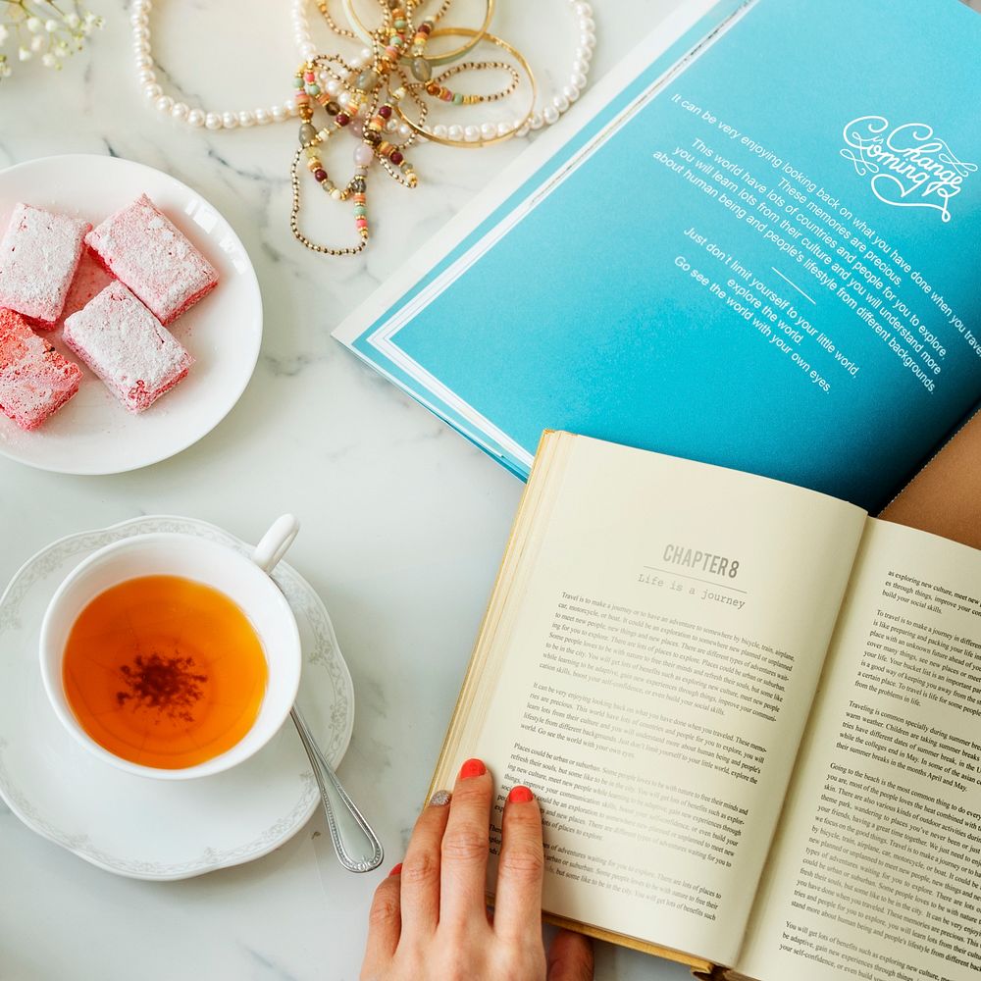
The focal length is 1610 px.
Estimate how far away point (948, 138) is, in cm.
68.9
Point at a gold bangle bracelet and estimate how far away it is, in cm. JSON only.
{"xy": [480, 141], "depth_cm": 71.8}
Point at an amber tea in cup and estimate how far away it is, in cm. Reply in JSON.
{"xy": [164, 671], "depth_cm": 64.5}
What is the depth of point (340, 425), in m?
0.70
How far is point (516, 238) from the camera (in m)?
0.70
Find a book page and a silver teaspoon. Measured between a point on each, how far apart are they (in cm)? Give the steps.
Book page: at (656, 681), depth ~ 63.8 cm
Silver teaspoon: at (340, 809), depth ~ 65.2 cm
Difference in the image plane ~ 13.8 cm
Depth difference = 65.2 - 63.8 = 1.4 cm
Total distance = sqrt(difference in the image plane**2 + depth difference**2) = sqrt(13.8**2 + 1.4**2) = 13.9 cm
